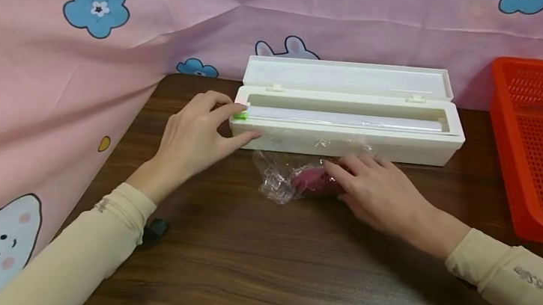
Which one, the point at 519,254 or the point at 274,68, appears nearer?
the point at 519,254

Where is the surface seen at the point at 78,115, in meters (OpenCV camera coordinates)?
(-0.265, -0.058, 0.507)

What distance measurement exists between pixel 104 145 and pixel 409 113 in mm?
485

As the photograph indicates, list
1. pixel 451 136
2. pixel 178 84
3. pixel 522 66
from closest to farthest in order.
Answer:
1. pixel 451 136
2. pixel 522 66
3. pixel 178 84

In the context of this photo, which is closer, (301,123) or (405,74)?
(301,123)

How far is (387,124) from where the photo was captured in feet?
1.742

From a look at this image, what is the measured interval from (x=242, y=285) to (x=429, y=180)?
12.95 inches

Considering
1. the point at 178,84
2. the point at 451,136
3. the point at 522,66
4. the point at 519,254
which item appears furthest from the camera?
the point at 178,84

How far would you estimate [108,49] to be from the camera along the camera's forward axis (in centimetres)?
50.4

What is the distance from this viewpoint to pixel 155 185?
17.16 inches

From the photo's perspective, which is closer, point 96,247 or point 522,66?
point 96,247

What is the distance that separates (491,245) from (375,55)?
1.276 ft

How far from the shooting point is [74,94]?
485 millimetres

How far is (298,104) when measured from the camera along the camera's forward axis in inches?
22.45

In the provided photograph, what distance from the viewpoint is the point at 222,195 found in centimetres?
55.8

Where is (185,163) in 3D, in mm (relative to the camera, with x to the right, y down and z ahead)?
(-104, 14, 441)

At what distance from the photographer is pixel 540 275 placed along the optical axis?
12.80 inches

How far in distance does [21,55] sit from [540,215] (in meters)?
0.603

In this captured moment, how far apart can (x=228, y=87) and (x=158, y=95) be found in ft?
0.439

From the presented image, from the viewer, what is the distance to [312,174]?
498 mm

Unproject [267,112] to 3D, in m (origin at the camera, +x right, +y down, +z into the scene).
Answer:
(-0.006, -0.068, 0.552)

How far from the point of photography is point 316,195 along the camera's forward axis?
50.6 centimetres

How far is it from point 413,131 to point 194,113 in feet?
1.027
